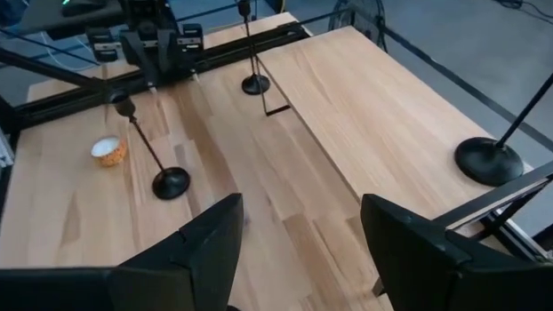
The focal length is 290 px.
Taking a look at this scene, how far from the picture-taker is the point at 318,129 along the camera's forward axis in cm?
39.6

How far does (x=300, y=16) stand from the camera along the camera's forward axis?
8.859ft

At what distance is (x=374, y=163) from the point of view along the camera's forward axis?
35.2cm

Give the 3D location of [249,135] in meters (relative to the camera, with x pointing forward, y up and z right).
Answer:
(0.604, 0.042, -0.056)

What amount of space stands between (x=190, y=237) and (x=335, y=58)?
1.584 ft

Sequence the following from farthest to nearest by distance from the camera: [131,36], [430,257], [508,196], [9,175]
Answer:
[9,175], [131,36], [508,196], [430,257]

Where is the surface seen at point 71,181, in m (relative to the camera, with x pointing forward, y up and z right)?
(0.565, -0.051, -0.401)

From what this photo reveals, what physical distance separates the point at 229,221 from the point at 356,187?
27.2 cm

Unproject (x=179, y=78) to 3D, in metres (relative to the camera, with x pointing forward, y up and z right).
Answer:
(0.747, 0.199, -0.251)

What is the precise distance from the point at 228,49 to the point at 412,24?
227.4 centimetres

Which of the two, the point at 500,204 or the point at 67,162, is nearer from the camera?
the point at 500,204

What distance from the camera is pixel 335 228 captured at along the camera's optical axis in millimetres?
462

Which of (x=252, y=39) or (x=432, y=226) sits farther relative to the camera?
(x=252, y=39)

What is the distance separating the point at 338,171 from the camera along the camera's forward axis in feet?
1.169

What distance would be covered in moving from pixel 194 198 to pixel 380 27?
1.824 meters

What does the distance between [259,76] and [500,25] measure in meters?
2.666

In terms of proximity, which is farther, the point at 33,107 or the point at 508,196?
the point at 33,107

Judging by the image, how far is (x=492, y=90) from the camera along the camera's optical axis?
1.865 meters

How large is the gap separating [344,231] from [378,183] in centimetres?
15.3

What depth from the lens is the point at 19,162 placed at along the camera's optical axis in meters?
0.609

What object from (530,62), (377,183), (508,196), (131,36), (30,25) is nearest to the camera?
(508,196)

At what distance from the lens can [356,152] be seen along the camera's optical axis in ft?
1.199

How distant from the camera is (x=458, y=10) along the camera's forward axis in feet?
8.328
